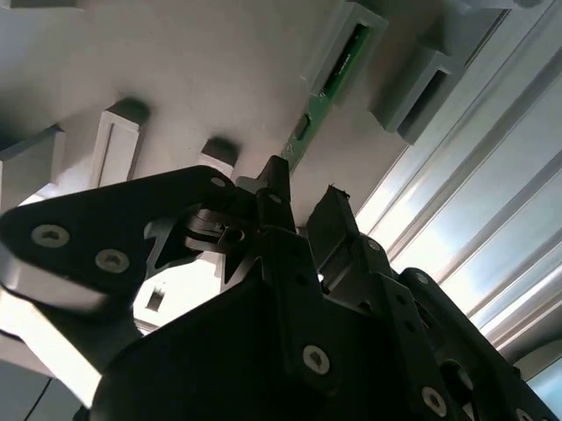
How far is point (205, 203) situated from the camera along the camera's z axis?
103mm

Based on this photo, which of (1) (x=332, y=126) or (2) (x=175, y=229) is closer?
(2) (x=175, y=229)

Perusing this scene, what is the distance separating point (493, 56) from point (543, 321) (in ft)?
0.634

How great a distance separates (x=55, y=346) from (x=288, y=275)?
4.9 cm

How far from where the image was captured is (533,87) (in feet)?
0.529

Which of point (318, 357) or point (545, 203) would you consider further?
point (545, 203)

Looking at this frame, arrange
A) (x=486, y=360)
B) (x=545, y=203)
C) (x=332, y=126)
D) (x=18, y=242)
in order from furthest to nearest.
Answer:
1. (x=545, y=203)
2. (x=332, y=126)
3. (x=486, y=360)
4. (x=18, y=242)

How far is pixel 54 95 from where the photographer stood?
0.165 m

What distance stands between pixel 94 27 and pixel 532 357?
330 millimetres

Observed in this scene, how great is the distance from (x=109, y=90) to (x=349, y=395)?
162mm

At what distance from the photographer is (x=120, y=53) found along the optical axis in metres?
0.154

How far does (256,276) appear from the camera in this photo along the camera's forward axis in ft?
0.296

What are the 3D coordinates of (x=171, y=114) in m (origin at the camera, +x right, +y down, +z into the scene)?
(-0.052, -0.045, 0.167)

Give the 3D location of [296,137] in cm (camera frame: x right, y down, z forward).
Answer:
(0.8, -3.3, 16.1)

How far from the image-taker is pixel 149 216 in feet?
0.283

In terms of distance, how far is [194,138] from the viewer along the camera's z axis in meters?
0.173

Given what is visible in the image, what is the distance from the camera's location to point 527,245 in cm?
20.8

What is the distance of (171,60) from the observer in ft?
0.506

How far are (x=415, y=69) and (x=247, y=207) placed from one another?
0.091m

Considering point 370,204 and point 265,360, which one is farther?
point 370,204

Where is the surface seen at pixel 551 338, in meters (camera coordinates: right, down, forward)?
(0.195, 0.094, 0.247)

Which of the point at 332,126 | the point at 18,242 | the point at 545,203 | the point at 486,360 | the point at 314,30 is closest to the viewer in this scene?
the point at 18,242

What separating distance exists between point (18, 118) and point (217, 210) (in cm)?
13.9
